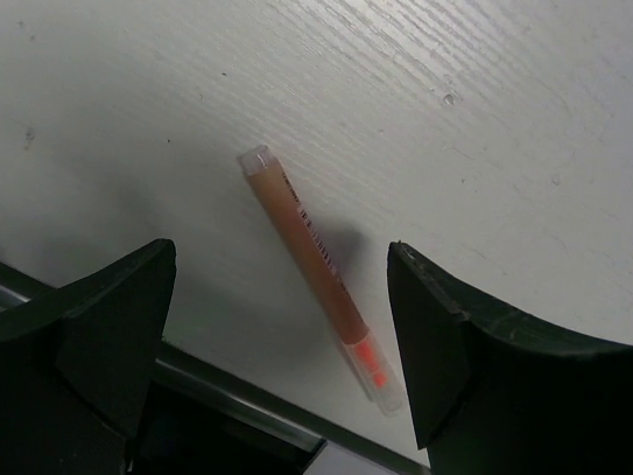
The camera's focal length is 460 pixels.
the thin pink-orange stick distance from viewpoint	157 mm
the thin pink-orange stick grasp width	12 mm
